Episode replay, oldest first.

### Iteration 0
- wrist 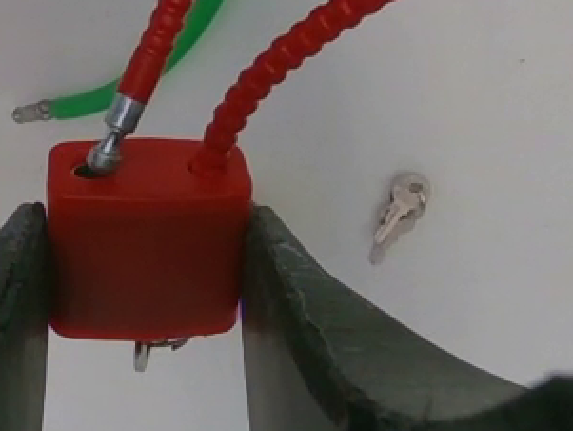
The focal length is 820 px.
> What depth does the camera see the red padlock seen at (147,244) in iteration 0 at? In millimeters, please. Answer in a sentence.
The camera sees the red padlock seen at (147,244) in iteration 0 at a depth of 132 millimeters.
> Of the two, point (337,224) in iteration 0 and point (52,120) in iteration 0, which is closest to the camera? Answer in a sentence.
Checking point (337,224) in iteration 0 against point (52,120) in iteration 0, the one with less depth is point (337,224) in iteration 0.

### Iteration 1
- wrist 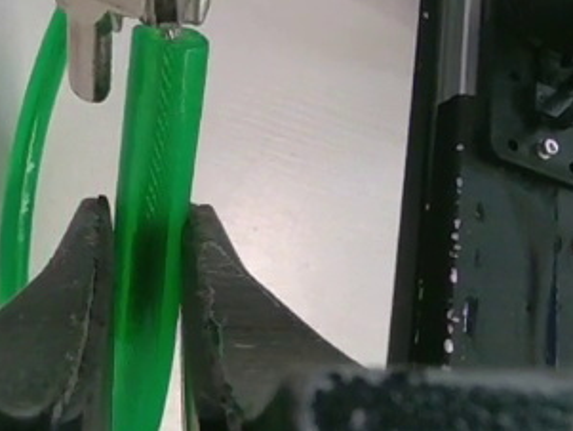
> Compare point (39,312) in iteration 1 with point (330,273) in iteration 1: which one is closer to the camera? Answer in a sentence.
Checking point (39,312) in iteration 1 against point (330,273) in iteration 1, the one with less depth is point (39,312) in iteration 1.
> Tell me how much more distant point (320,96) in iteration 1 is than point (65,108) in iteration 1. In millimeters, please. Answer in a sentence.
Compared with point (65,108) in iteration 1, point (320,96) in iteration 1 is farther from the lens by 66 millimeters.
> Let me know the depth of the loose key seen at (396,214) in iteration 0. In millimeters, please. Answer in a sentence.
The loose key seen at (396,214) in iteration 0 lies at roughly 353 millimeters from the camera.
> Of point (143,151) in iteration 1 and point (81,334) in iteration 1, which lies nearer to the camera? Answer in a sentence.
Checking point (143,151) in iteration 1 against point (81,334) in iteration 1, the one with less depth is point (81,334) in iteration 1.
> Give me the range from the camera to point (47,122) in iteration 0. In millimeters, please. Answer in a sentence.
Along the camera's viewing axis, point (47,122) in iteration 0 is 447 millimeters out.
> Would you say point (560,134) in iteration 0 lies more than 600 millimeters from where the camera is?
No
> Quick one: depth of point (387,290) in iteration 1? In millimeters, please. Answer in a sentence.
The estimated depth of point (387,290) in iteration 1 from the camera is 395 millimeters.
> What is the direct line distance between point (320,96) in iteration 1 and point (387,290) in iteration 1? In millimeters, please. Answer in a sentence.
Measured point to point, point (320,96) in iteration 1 and point (387,290) in iteration 1 are 97 millimeters apart.
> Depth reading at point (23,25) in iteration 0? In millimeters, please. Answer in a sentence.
Relative to the camera, point (23,25) in iteration 0 sits at a depth of 426 millimeters.
